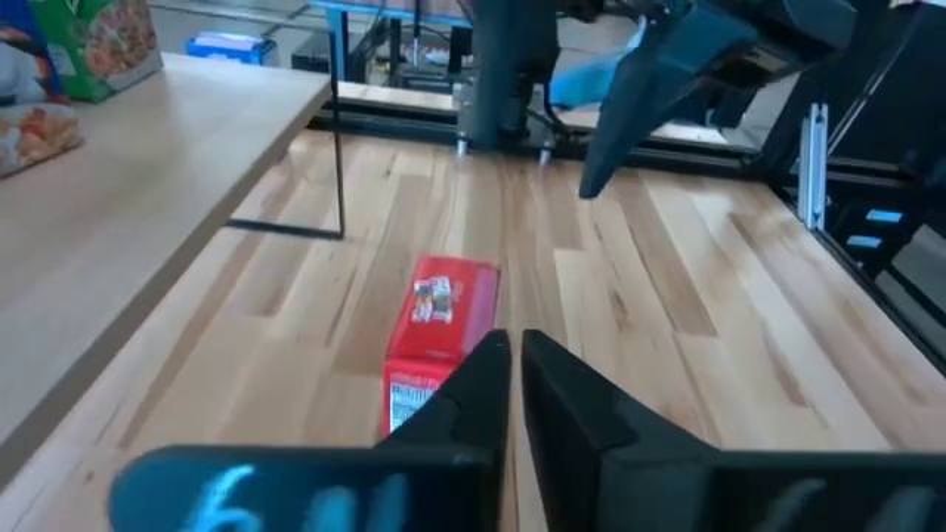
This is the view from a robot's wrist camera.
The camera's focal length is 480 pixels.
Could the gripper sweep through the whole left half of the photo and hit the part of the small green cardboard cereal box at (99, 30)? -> yes
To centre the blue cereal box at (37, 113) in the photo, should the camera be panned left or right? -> left
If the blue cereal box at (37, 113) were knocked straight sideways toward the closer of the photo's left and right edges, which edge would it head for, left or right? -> left
